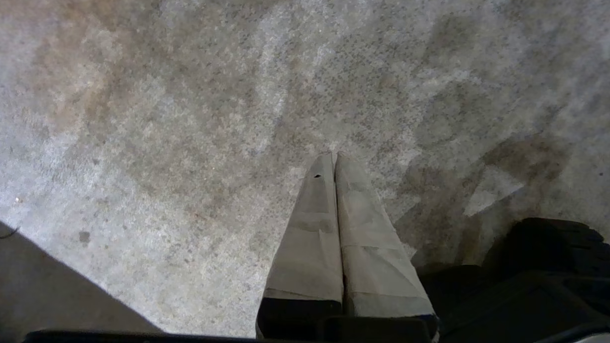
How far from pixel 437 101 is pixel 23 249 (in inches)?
27.41

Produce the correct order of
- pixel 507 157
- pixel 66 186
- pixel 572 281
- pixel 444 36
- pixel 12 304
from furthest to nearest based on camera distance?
pixel 12 304, pixel 66 186, pixel 507 157, pixel 444 36, pixel 572 281

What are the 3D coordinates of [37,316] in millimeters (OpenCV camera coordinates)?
(-490, 266, 573)

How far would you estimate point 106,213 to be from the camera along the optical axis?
0.503 meters

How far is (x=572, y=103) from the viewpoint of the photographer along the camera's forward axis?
428mm

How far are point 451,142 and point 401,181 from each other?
0.087 metres

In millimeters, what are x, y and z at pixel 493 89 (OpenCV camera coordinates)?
(249, -108, 425)

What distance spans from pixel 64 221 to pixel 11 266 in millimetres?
146

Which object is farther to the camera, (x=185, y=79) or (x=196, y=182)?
(x=196, y=182)

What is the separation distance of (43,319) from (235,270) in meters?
0.384

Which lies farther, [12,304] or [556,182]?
[12,304]

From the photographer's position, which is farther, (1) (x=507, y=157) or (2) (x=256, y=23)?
(1) (x=507, y=157)

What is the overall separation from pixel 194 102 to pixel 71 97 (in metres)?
0.175

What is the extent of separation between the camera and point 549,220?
44.1 centimetres

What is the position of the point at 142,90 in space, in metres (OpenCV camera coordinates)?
(-0.225, -0.111, 0.440)

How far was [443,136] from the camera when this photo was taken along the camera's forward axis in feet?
1.467

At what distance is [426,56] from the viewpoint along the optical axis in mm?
416

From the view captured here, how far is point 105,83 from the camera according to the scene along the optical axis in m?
0.439

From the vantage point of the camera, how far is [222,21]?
0.409 m

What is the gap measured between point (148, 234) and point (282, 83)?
32.4 cm

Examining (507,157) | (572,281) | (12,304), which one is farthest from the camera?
(12,304)

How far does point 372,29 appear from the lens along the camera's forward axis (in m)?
0.407

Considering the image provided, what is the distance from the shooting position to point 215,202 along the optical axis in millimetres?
489
